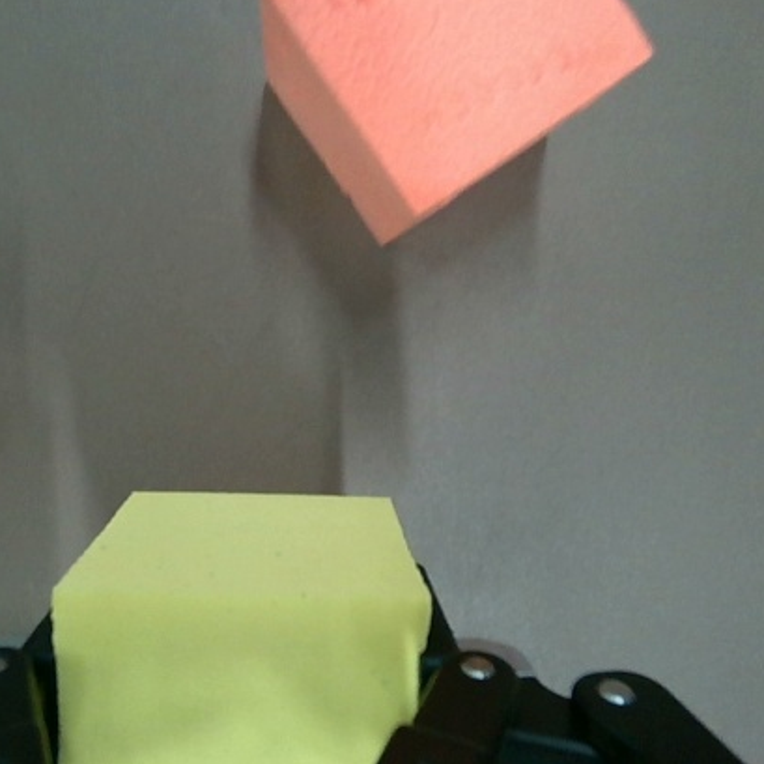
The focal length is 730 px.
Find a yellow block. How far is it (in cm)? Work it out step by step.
Position in the image: (241, 632)
Opposite edges: (55, 644), (423, 644)
Apparent size = 423 − 55 = 368 px
True size ≈ 5.8 cm
Distance = focal length × true size / apparent size = 730 × 5.8 / 368 = 11.5 cm
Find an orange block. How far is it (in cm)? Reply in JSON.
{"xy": [439, 30], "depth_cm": 14.7}
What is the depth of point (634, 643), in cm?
21.5
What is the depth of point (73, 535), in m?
0.212
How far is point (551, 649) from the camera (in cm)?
21.5
